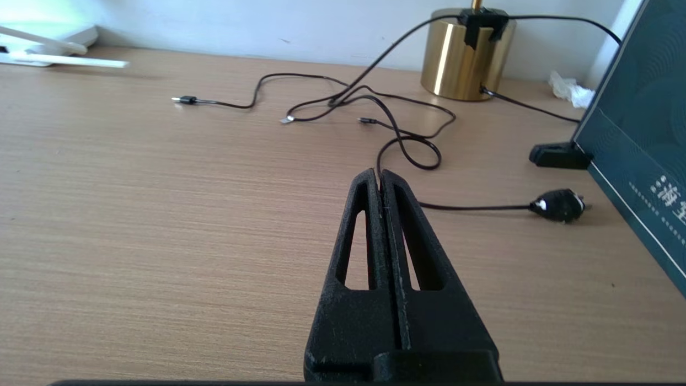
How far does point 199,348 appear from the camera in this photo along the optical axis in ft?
0.73

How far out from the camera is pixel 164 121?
1.427ft

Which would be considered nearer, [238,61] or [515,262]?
[515,262]

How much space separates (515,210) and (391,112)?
215 mm

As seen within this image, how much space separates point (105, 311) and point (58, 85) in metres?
0.42

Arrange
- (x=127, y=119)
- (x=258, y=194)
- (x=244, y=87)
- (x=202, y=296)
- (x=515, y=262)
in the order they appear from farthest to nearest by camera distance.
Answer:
(x=244, y=87), (x=127, y=119), (x=258, y=194), (x=515, y=262), (x=202, y=296)

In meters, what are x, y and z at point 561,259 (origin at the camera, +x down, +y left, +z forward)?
(0.056, -0.183, 0.295)

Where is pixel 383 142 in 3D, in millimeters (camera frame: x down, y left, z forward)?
(-59, -48, 423)

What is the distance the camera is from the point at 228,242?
11.45 inches

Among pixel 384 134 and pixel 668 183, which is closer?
pixel 668 183

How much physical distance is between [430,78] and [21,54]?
59.3 centimetres

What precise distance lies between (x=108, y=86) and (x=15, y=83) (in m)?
0.12

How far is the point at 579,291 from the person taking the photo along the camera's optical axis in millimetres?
270

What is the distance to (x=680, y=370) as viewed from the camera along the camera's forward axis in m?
0.23

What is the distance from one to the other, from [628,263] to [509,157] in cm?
16.1

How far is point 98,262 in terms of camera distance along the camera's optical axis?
0.27 meters

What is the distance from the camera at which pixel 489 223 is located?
0.33m

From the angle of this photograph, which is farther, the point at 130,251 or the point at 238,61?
the point at 238,61

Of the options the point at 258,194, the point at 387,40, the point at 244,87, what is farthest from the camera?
the point at 387,40

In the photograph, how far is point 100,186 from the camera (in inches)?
13.29

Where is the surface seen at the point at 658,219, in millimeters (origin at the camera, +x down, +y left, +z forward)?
(23, -272, 301)

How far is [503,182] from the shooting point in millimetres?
375

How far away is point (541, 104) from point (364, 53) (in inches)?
11.41
